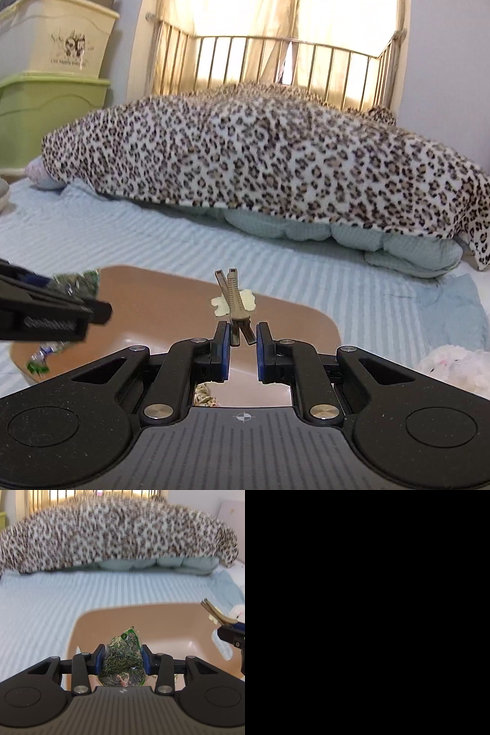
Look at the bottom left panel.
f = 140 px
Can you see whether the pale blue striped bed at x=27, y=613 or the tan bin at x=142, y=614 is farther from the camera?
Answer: The pale blue striped bed is deeper.
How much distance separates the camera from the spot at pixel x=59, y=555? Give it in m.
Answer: 0.577 m from the camera.
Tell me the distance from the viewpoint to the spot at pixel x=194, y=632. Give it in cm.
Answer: It's roughly 32.2 cm from the lens.
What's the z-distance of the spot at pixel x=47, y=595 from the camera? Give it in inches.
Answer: It's roughly 19.1 in from the lens.
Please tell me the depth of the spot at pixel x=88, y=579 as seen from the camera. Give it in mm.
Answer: 576 mm, roughly.
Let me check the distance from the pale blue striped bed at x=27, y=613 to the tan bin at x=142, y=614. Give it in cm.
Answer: Roughly 37.2 cm.
